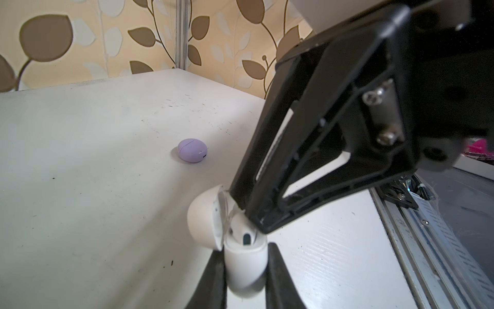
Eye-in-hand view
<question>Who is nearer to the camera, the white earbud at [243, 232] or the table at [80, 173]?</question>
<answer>the white earbud</answer>
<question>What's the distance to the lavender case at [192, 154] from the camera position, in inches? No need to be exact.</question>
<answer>11 in</answer>
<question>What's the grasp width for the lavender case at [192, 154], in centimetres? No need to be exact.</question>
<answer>5 cm</answer>
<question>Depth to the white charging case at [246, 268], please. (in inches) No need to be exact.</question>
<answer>3 in</answer>
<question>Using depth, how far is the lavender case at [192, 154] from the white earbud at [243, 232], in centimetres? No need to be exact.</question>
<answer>22 cm</answer>
